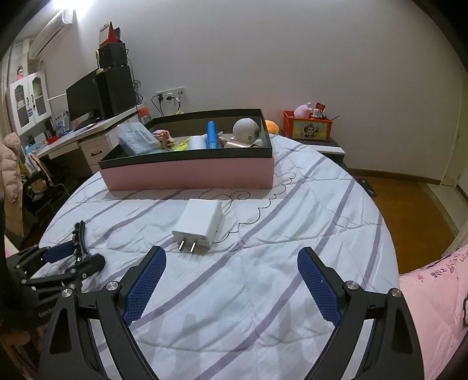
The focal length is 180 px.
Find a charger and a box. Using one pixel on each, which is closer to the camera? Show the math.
Charger: at (199, 224), depth ≈ 17.5 cm
Box: at (187, 172), depth ≈ 23.6 cm
Compare the depths: 17.5 < 23.6
Closer: charger
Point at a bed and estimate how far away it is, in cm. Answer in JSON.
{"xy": [263, 292], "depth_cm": 13.2}
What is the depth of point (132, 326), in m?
0.107
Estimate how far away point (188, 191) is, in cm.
24.7
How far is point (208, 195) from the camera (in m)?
0.235
